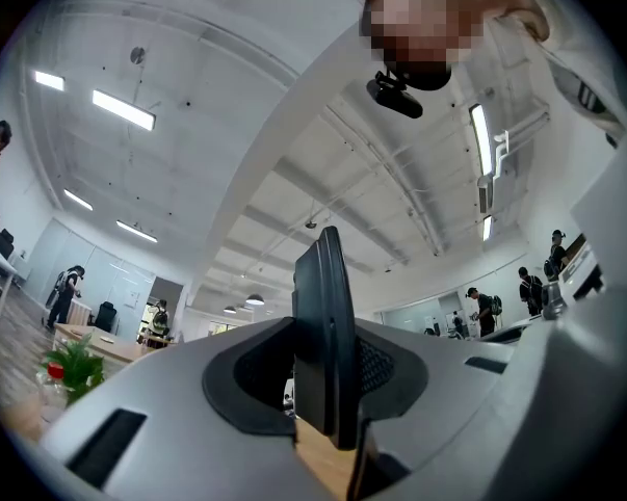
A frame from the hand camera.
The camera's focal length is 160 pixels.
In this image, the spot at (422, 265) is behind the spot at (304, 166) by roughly 8.2 ft.
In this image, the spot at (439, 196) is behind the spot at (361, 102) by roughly 4.1 ft.
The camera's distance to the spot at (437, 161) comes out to 6.9 ft.
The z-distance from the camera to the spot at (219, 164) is 7.9 ft.
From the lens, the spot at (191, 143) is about 6.4 ft away.
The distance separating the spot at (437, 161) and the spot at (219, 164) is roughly 12.8 ft.
